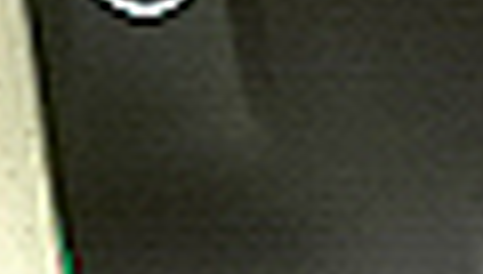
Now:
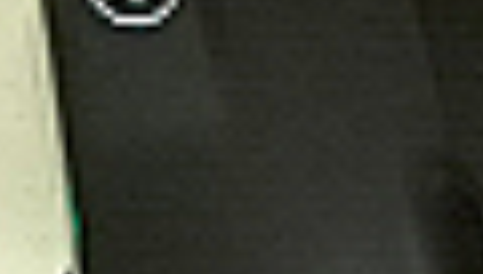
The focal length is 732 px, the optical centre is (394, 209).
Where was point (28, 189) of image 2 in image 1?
[8, 172]
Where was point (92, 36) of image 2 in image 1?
[87, 24]
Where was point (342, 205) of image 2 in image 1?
[406, 249]
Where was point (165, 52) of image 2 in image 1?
[181, 47]
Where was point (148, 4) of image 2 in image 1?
out of view
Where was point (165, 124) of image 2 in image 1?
[182, 142]
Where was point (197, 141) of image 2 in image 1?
[223, 164]
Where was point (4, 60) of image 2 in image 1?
out of view
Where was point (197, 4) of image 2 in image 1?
out of view
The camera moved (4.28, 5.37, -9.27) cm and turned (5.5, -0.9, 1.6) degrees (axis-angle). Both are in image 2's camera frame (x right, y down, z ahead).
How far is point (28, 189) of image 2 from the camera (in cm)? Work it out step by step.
In image 1: (8, 172)
Lens distortion: small
With the camera's turn undone = (8, 172) rotated by (-5.5, 0.9, -1.6) degrees = (23, 253)
Shift in y = 253 − 189 = 64 px
Pixels from centre = 253 − 209 = 44 px
Depth = (focal length × move down − pixels from centre × move ahead) / shift = (732 × 5.37 − 44 × (-9.27)) / 64 = (3930.84 − (-407.88)) / 64 = 4338.72 / 64 = 67.8 cm
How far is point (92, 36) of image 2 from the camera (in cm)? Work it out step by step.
In image 1: (87, 24)
Lens distortion: small
With the camera's turn undone = (87, 24) rotated by (-5.5, 0.9, -1.6) degrees = (102, 106)
Shift in y = 106 − 36 = 70 px
Pixels from centre = 106 − 209 = -103 px
Depth = (focal length × move down − pixels from centre × move ahead) / shift = (732 × 5.37 − (-103) × (-9.27)) / 70 = (3930.84 − 954.81) / 70 = 2976.03 / 70 = 42.5 cm
